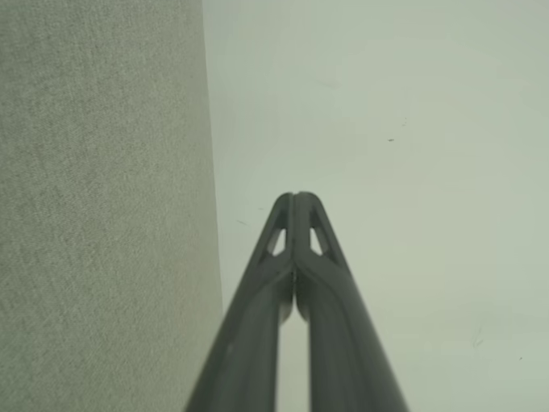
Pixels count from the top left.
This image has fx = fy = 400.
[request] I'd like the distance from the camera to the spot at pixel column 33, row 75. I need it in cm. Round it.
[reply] Approx. 14 centimetres.
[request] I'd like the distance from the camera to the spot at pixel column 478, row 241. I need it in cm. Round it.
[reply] Approx. 64 centimetres.
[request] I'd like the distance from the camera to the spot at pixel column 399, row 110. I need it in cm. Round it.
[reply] Approx. 55 centimetres.
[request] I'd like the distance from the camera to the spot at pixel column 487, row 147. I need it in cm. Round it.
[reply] Approx. 55 centimetres.
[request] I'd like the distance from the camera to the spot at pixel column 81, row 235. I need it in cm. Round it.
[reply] Approx. 18 centimetres.
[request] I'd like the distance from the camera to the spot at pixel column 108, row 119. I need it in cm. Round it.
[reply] Approx. 19 centimetres.
